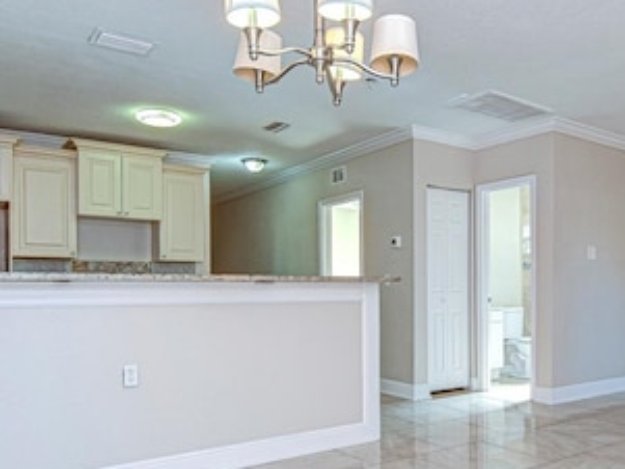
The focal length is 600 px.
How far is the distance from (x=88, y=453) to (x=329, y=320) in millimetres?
1577

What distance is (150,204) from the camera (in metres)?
6.26

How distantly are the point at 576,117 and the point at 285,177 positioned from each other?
3709 millimetres

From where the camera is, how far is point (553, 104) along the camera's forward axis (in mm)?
4836

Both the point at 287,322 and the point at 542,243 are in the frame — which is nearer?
the point at 287,322

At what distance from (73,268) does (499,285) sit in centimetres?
524

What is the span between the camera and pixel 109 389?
319 centimetres

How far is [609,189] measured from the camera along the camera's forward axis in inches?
225

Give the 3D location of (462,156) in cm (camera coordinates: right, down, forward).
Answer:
(152, -77, 598)

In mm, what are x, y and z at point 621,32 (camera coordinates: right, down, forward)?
(1823, -1182, 3451)

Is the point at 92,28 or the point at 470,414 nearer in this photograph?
the point at 92,28

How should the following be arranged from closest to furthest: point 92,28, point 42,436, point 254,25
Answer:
1. point 254,25
2. point 42,436
3. point 92,28

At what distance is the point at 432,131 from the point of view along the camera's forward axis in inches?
225

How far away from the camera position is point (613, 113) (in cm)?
499

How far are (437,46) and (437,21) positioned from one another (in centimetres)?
36

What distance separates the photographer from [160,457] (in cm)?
328

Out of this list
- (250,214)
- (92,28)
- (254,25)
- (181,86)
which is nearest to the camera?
(254,25)

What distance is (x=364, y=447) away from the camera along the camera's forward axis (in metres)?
3.86

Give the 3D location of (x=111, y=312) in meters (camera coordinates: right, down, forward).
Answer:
(-1.02, 0.42, 3.23)

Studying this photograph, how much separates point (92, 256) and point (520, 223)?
5.39 metres

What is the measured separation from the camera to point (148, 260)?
21.7 feet

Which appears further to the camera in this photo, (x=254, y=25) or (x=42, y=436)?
(x=42, y=436)

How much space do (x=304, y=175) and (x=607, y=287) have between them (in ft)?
12.1
